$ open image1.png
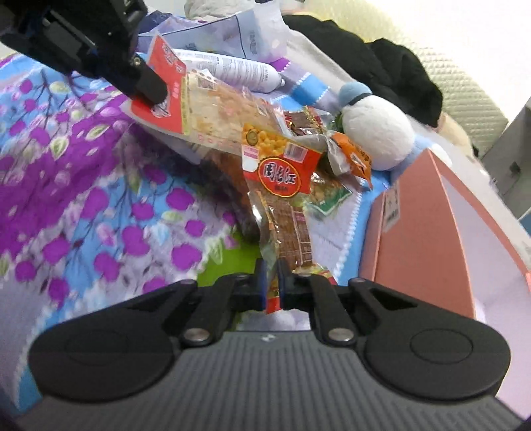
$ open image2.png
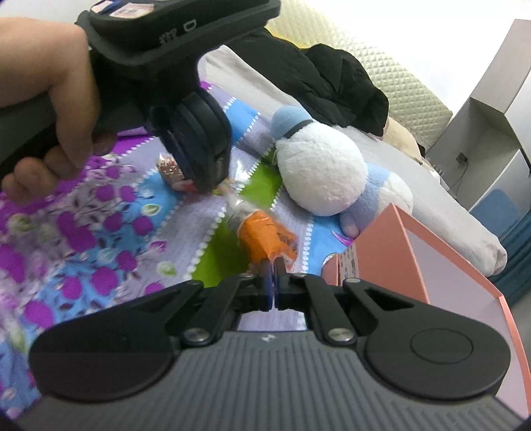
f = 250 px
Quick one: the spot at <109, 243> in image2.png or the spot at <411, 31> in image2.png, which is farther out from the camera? spot at <411, 31> in image2.png
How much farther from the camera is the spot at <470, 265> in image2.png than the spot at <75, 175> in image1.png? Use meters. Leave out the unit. 0.094
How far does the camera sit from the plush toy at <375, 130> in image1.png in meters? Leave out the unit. 0.353
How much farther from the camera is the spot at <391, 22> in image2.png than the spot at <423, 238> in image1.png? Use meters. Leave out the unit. 1.109
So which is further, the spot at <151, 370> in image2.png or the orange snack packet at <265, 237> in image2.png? orange snack packet at <265, 237> in image2.png
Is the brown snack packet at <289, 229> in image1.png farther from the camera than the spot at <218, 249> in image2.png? No.
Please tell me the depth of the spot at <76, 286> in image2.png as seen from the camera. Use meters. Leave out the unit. 0.133
